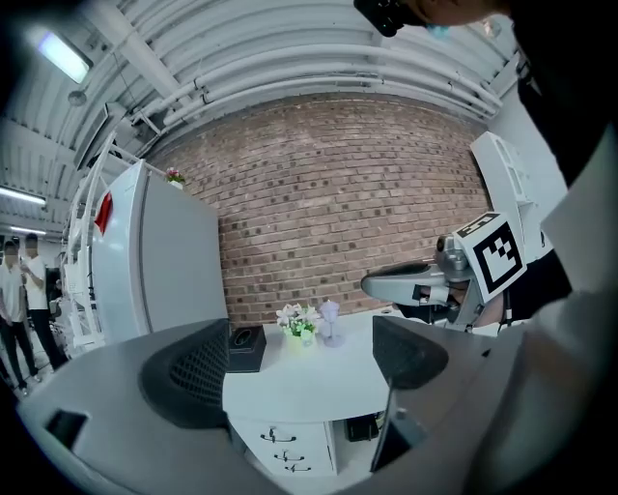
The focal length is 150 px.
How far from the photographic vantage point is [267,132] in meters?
0.946

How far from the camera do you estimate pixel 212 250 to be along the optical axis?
2.480 feet

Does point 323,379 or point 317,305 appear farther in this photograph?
point 317,305

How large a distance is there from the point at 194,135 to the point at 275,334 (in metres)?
1.836

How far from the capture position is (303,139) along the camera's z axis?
0.922 metres

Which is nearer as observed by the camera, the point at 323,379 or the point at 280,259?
the point at 323,379

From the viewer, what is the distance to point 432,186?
84.9cm

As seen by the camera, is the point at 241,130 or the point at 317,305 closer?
the point at 317,305

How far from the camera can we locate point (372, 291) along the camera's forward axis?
0.178 m

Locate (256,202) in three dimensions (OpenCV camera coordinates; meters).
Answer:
(-0.335, -0.287, 0.902)

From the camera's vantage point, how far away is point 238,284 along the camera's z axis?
867 mm

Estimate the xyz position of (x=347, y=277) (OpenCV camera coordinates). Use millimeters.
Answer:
(232, 186, 836)

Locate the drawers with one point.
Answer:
(280, 448)

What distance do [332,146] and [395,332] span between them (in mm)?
1135

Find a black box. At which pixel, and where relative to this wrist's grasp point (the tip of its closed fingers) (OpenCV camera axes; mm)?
(247, 348), offset (-208, 286, 298)

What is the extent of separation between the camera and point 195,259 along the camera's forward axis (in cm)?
60.5

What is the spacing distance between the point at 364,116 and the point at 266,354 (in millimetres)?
1686

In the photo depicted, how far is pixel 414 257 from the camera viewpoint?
0.821 metres

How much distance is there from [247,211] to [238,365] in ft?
2.734
